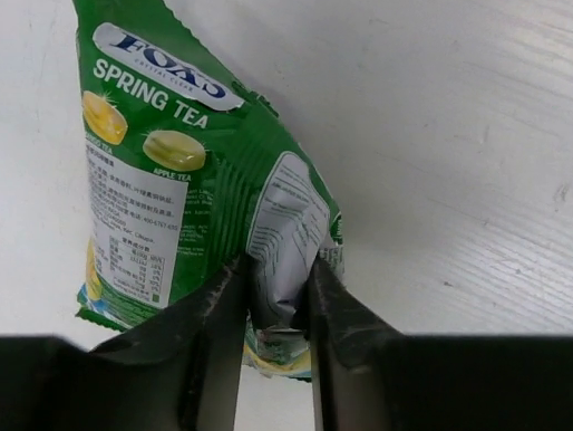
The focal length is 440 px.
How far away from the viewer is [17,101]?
0.712 ft

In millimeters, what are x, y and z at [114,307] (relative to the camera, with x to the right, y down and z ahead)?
(-59, 32, 150)

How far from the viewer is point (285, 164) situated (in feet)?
0.417

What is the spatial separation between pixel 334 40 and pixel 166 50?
6.1 centimetres

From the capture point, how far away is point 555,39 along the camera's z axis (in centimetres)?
13.3

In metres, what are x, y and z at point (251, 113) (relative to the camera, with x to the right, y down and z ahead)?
(-0.010, -0.030, 0.128)

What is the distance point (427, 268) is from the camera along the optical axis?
0.171 metres

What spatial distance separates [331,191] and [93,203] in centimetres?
8.7

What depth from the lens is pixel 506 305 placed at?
0.540 ft

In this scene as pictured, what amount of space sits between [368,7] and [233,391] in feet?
0.425

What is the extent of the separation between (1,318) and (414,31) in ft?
0.951

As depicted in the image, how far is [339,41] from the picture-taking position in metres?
0.156

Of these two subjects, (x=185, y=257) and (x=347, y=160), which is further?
(x=347, y=160)

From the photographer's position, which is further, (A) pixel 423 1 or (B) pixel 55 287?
(B) pixel 55 287

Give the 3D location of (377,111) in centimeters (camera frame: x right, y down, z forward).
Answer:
(3.3, -3.8, 15.9)

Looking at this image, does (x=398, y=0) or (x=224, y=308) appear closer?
(x=224, y=308)

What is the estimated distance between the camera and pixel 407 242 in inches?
6.71

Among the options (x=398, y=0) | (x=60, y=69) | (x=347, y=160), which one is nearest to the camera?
(x=398, y=0)

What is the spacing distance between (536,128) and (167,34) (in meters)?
0.123

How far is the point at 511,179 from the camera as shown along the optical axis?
5.91 inches

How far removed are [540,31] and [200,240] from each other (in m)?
0.124

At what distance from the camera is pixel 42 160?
0.223m

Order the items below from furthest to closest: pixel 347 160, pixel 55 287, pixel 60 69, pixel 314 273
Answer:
pixel 55 287, pixel 60 69, pixel 347 160, pixel 314 273
